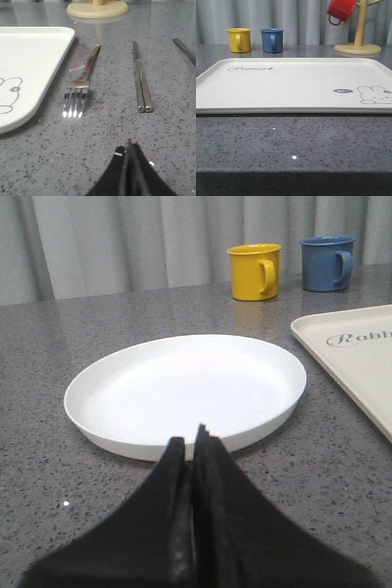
The fork located at [79, 89] lies to the gripper's left.
To be level with the fork located at [79, 89], the gripper must still advance 12 cm.
